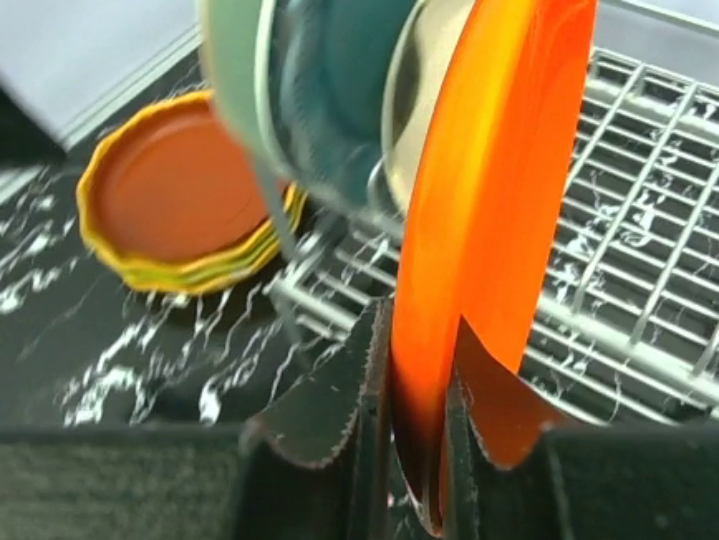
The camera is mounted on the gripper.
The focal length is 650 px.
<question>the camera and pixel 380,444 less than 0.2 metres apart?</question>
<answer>yes</answer>
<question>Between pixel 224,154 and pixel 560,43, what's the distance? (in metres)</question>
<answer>0.454</answer>
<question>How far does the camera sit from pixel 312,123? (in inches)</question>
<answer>10.8</answer>
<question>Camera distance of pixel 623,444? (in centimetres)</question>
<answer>3.3</answer>
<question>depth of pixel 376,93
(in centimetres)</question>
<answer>32.1</answer>
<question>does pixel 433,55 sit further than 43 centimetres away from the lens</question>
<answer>no</answer>
